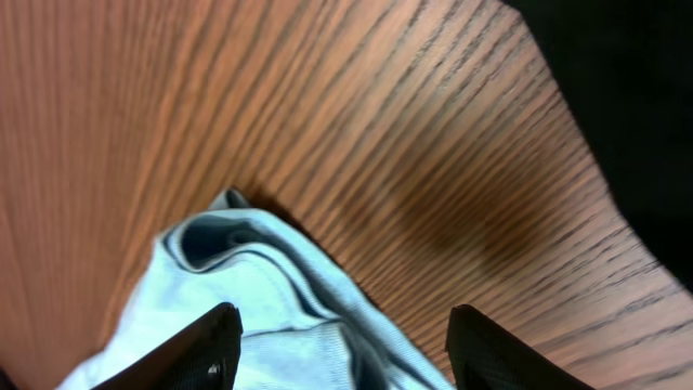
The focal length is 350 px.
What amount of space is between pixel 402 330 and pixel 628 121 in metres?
0.10

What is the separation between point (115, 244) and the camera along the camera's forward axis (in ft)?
0.72

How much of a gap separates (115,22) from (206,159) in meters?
0.07

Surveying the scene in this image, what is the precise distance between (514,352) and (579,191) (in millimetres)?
50

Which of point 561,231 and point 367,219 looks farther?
point 367,219

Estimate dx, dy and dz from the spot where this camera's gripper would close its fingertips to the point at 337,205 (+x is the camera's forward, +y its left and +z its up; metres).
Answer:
(0.035, 0.002, 0.031)

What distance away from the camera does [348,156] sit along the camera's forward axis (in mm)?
119

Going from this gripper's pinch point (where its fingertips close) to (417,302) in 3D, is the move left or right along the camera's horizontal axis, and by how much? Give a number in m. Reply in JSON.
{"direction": "right", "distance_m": 0.028}

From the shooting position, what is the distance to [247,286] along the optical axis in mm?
155

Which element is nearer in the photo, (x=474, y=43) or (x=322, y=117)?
(x=474, y=43)

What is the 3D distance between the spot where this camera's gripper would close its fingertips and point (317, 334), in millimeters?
61

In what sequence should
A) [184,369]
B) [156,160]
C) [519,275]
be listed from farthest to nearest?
[156,160] > [519,275] > [184,369]

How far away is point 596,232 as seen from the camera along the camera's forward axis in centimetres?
9.4

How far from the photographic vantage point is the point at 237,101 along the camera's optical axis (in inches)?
5.18

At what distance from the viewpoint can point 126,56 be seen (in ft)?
0.49

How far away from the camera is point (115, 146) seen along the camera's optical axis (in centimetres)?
17.9

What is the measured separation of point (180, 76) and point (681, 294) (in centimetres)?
17.7

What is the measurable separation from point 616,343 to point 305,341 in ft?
0.36

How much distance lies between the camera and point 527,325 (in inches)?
4.46

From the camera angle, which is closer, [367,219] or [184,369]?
[184,369]

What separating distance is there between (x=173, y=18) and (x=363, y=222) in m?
0.10

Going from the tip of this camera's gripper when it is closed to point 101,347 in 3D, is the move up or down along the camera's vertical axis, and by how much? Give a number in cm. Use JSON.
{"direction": "down", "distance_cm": 10.0}

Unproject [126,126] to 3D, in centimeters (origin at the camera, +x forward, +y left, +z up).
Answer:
(16.8, 10.5, 3.3)

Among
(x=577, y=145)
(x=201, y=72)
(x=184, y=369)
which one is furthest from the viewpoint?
(x=201, y=72)

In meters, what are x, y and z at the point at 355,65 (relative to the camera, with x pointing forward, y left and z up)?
(0.106, -0.004, 0.039)

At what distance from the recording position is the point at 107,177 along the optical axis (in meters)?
0.19

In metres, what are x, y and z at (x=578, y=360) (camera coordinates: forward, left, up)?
(0.110, -0.074, -0.053)
